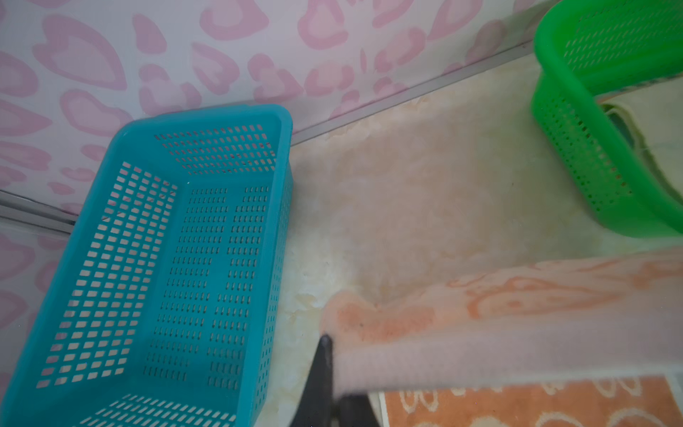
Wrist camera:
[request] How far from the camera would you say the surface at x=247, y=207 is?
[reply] approximately 0.365 m
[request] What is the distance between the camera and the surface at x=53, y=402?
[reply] approximately 0.250 m
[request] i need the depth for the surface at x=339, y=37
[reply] approximately 0.305 m
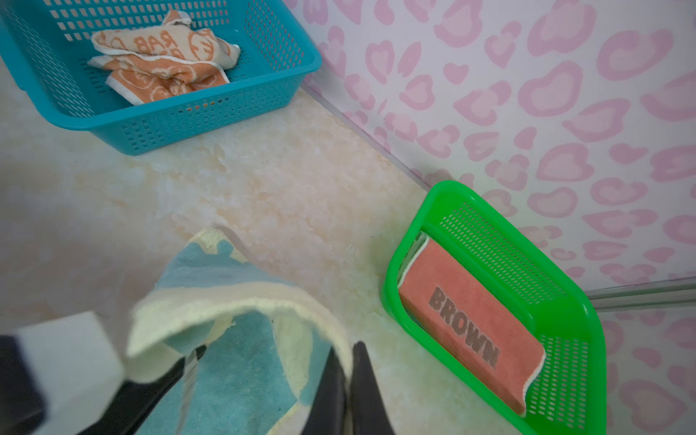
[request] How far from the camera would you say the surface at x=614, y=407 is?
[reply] approximately 0.423 m
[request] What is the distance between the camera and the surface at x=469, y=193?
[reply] approximately 0.425 m
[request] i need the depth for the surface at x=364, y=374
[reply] approximately 0.075 m
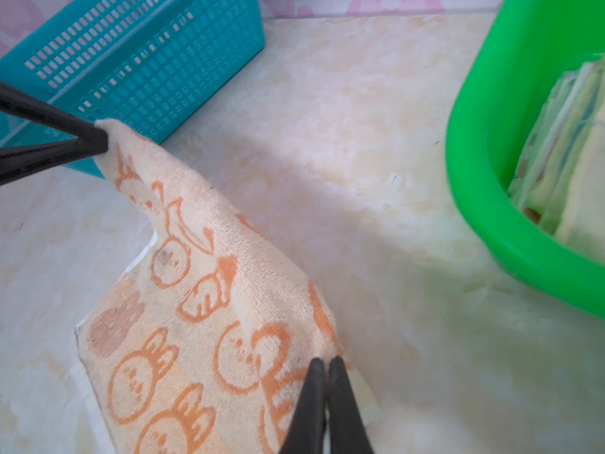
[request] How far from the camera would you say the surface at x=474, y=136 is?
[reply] approximately 0.101 m
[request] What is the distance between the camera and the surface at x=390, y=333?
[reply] approximately 0.169 m
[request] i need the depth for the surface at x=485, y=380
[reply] approximately 0.140 m
